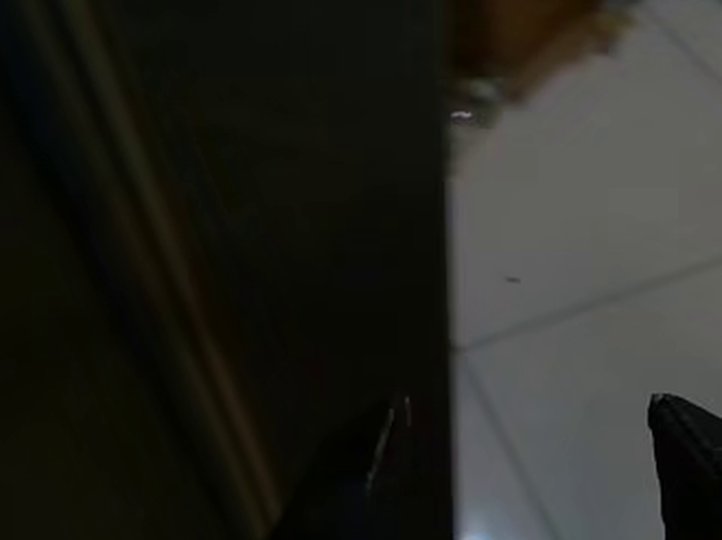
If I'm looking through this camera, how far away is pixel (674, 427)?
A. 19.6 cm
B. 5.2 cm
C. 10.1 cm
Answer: C. 10.1 cm
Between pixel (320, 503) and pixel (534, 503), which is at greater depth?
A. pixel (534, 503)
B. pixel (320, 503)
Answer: A. pixel (534, 503)
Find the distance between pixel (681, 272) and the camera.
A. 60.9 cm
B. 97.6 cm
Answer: B. 97.6 cm
